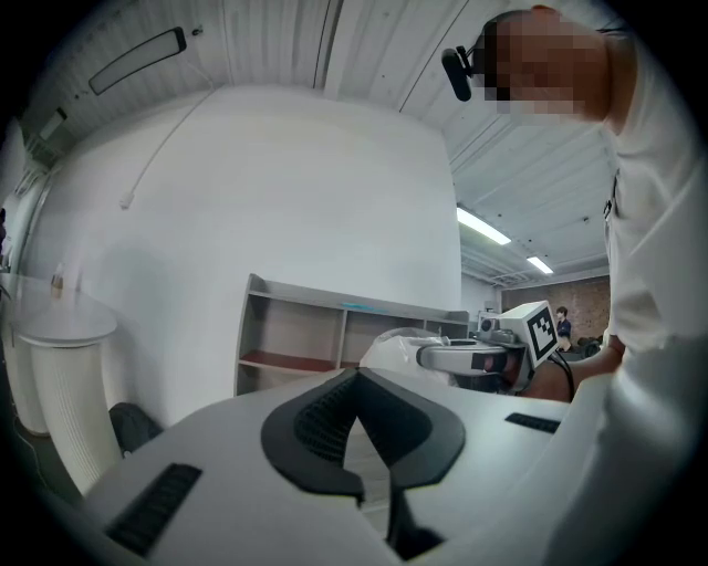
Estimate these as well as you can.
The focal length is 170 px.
distance camera point (398, 370) 7.4in
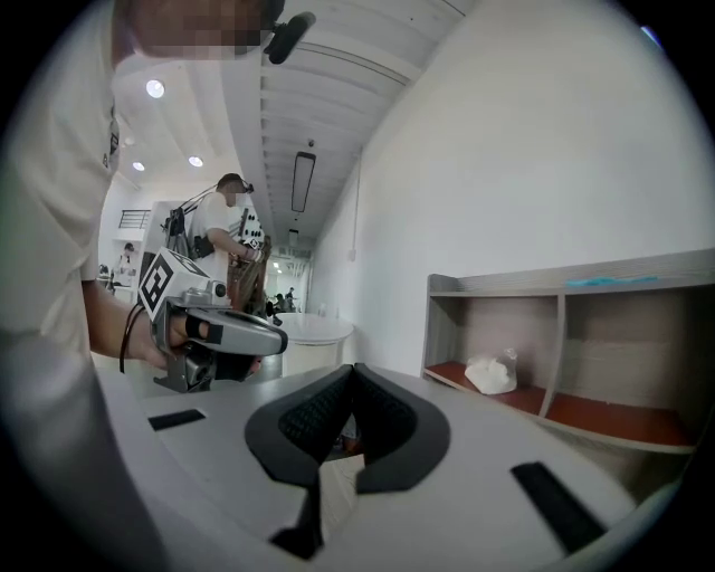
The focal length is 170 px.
distance camera point (313, 245) 165.4in
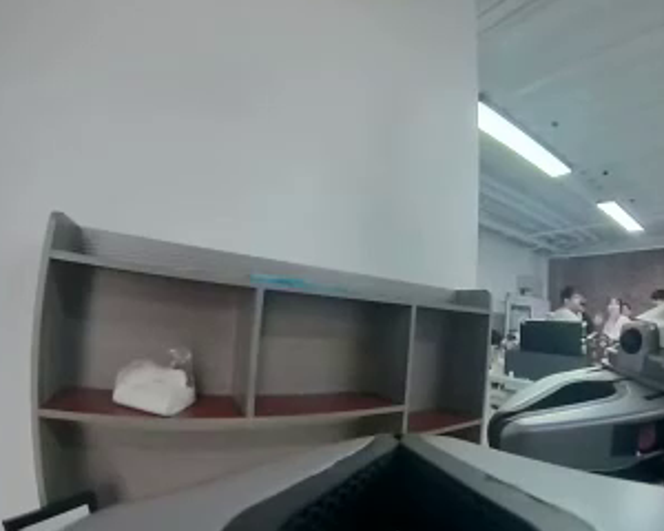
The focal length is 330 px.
distance camera point (496, 525) 2.2in
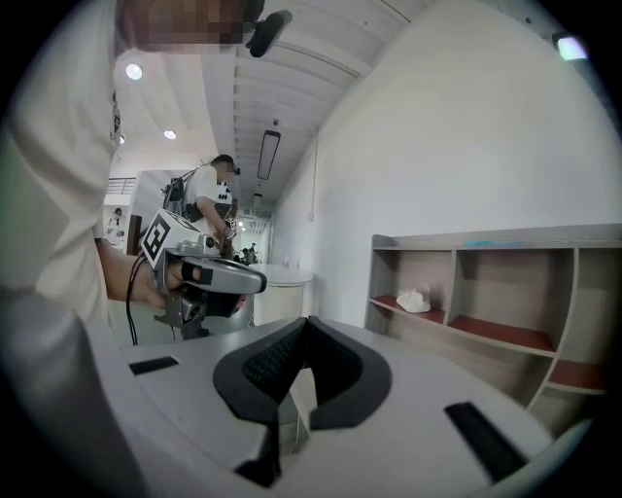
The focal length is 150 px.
distance camera point (338, 177) 44.9in
